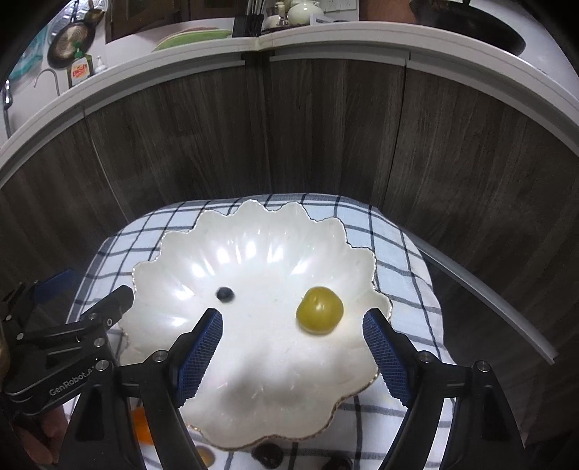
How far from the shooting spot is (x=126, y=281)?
0.284 metres

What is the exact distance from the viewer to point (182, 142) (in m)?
0.435

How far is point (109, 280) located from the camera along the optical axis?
11.22 inches

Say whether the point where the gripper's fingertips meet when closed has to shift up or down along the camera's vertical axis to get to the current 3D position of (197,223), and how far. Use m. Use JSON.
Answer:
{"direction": "up", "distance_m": 0.071}

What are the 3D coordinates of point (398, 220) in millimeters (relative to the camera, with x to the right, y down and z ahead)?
(214, -56, 416)

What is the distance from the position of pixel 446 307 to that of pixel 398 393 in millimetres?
457

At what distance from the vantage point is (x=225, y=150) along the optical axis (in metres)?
0.528

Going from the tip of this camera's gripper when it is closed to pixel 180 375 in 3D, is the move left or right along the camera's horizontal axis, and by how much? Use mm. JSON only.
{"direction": "left", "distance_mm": 42}

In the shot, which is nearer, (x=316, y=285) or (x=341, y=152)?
(x=316, y=285)

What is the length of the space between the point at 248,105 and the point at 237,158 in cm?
15.3

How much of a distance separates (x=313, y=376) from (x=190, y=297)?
7.08 inches

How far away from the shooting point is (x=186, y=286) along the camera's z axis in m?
0.269

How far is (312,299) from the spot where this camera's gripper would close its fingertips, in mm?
84

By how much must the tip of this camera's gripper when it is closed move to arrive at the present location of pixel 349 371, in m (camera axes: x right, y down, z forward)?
(0.048, 0.071, 0.041)

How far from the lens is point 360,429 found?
154 millimetres

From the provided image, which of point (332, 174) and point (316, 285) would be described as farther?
point (332, 174)

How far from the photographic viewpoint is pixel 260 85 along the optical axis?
469 millimetres

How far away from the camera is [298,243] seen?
28.6 centimetres

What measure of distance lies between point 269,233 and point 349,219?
0.462 ft

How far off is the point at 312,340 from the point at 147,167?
48.4 centimetres

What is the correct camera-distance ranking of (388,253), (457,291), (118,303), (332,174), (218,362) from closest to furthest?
(118,303) → (218,362) → (388,253) → (457,291) → (332,174)

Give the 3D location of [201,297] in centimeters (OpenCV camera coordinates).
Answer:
(-11.7, 6.3, 26.6)

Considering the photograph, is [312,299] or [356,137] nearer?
[312,299]

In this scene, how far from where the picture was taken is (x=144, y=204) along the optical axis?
0.447 m

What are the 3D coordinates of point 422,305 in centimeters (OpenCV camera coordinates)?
(16.4, 7.2, 24.3)

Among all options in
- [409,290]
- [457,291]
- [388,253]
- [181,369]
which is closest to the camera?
[181,369]

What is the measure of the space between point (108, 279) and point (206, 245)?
211 millimetres
